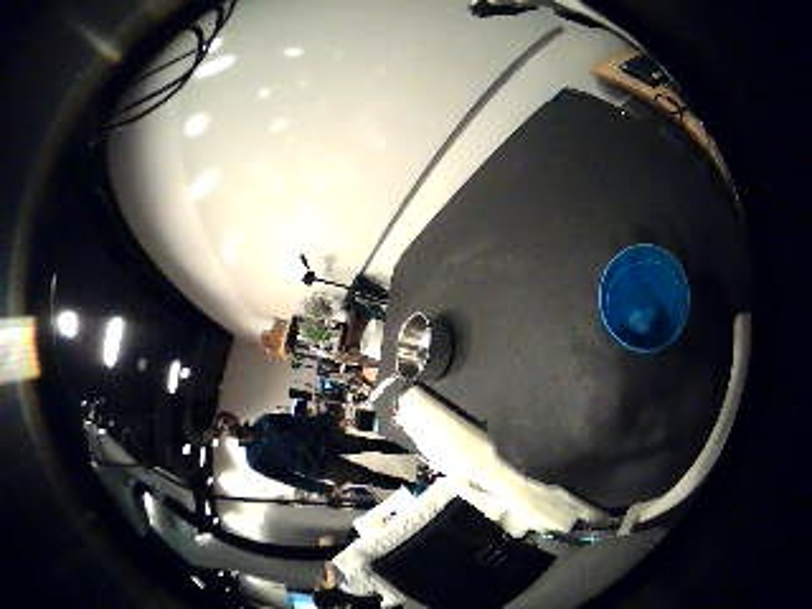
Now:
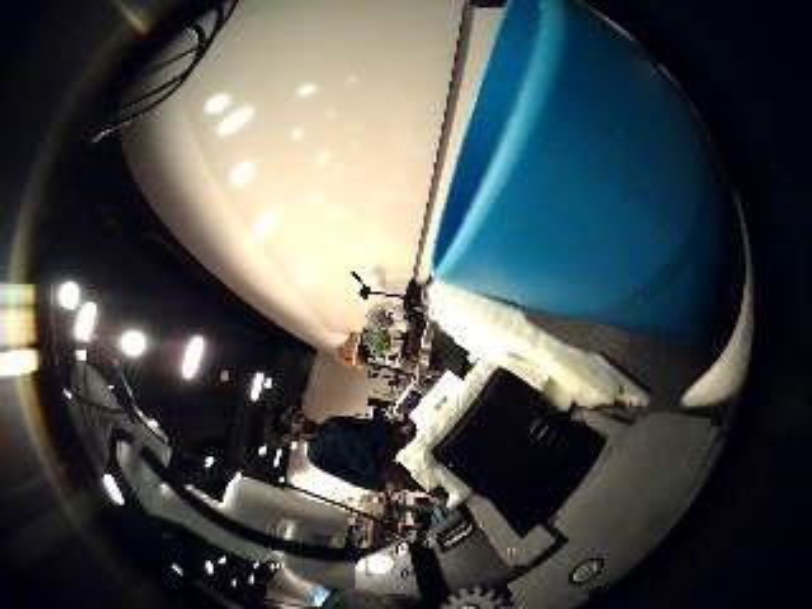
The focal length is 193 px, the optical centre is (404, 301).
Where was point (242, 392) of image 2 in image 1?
[159, 382]
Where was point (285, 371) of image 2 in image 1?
[201, 359]
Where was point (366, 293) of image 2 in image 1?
[310, 280]
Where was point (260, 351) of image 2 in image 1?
[177, 336]
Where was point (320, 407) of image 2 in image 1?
[238, 399]
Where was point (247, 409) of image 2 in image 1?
[165, 403]
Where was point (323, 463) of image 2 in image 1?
[260, 467]
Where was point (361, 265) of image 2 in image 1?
[306, 246]
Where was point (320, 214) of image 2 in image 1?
[282, 186]
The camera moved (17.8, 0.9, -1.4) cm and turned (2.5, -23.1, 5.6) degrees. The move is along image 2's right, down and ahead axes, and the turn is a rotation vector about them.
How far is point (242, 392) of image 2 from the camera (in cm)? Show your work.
Same point in image 1: (159, 382)
Lens distortion: too large to triangulate
Depth ≈ 299.7 cm
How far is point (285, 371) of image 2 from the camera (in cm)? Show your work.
Same point in image 1: (201, 359)
Lens distortion: too large to triangulate
Depth ≈ 452.4 cm
